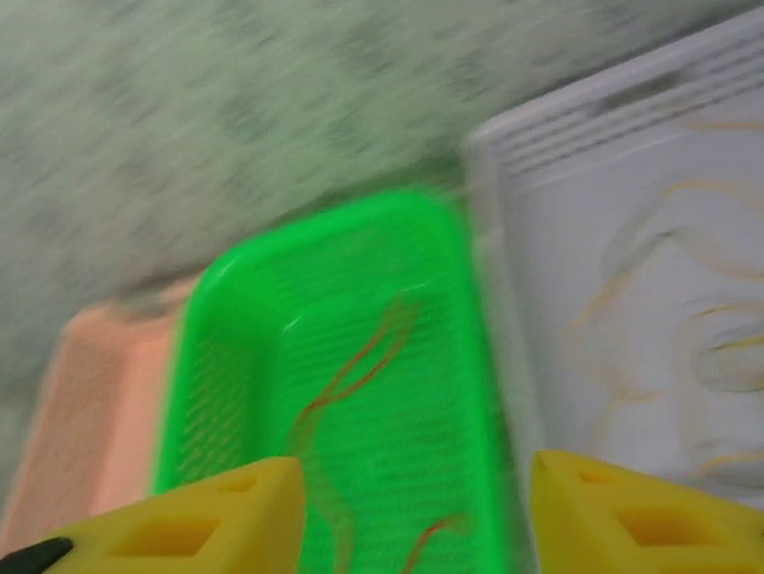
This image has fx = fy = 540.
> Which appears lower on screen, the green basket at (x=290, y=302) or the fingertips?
the fingertips
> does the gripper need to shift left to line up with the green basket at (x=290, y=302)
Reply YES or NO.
YES
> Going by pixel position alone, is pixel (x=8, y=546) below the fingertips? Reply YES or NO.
YES
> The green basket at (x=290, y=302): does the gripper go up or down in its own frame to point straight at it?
down
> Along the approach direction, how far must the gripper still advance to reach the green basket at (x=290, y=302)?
approx. 38.0 centimeters
